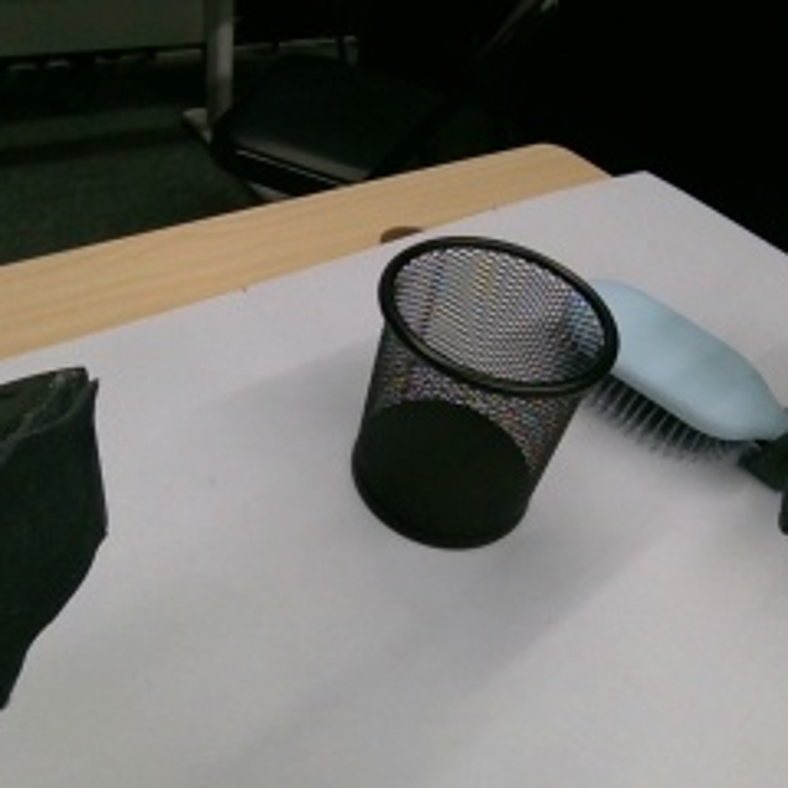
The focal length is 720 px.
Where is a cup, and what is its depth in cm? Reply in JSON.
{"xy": [500, 339], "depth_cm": 31.1}
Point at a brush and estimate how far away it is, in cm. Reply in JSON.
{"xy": [684, 392], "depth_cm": 34.2}
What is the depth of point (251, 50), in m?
2.202
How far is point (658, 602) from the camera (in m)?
0.301
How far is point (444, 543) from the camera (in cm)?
29.8
